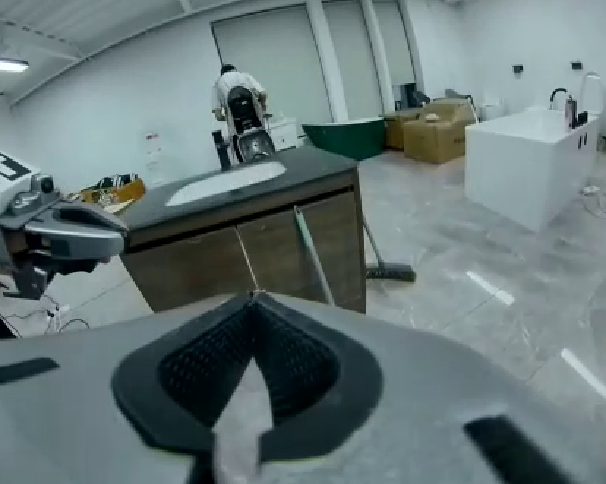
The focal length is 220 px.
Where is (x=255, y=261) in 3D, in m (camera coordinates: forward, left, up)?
(0.694, 0.146, -0.062)

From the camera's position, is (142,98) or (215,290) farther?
(142,98)

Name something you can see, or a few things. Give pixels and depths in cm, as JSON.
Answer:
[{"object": "handle", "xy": [313, 253], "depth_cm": 65.7}]

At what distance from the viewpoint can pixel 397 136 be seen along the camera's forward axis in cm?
300.3

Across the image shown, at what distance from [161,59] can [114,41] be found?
0.803 metres

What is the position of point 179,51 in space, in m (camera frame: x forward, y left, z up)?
(2.070, 1.689, 2.682)

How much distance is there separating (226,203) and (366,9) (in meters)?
4.288

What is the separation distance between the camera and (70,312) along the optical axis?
1.178 m

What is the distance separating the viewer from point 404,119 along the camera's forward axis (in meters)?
2.810

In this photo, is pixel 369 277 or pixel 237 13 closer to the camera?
pixel 369 277

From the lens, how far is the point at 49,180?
0.492 ft

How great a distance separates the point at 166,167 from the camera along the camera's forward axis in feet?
8.943

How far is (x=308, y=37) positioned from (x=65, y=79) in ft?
13.646

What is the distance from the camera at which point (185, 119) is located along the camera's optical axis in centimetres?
260.1

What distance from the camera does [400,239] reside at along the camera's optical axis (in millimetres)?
1529

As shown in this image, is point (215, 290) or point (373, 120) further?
point (373, 120)

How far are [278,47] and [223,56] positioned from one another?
2.901ft

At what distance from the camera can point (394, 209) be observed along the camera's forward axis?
1.850m
